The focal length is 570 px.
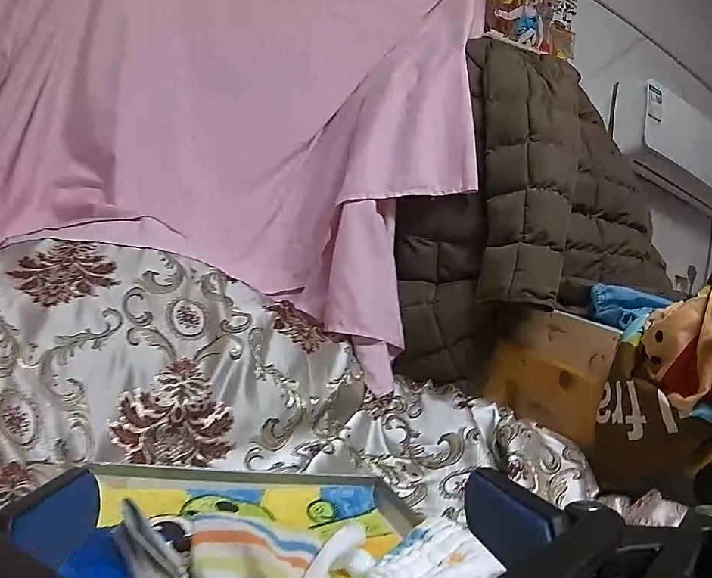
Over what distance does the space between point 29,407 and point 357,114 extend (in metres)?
0.838

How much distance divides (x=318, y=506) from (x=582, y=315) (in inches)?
21.73

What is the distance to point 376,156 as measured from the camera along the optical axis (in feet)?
3.263

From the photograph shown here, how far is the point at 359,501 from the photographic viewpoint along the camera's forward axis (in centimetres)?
64.0

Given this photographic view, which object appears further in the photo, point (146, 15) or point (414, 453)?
point (146, 15)

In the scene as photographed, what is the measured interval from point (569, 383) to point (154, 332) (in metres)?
0.594

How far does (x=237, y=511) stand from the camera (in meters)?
0.571

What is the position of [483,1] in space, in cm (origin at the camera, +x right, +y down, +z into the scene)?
(36.4, -77.9, 137.0)

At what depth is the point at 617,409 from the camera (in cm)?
64.4

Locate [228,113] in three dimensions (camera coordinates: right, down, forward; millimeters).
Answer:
(-260, -377, 1143)

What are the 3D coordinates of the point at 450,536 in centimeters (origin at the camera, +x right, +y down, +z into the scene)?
(9.5, 23.2, 49.9)

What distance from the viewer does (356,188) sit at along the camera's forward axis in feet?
3.206

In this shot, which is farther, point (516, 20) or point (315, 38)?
point (516, 20)

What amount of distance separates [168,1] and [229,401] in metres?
0.879

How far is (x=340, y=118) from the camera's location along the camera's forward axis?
1.205 meters

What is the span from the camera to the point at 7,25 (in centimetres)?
93.2

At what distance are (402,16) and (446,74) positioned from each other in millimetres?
400

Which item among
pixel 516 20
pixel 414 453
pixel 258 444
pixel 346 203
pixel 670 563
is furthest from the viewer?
pixel 516 20

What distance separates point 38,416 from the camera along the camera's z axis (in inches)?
21.74

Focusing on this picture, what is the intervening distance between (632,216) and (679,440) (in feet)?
1.966

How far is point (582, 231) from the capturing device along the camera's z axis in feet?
3.211

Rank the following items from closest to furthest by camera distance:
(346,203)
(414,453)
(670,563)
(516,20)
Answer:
1. (670,563)
2. (414,453)
3. (346,203)
4. (516,20)

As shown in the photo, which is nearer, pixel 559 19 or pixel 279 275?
pixel 279 275
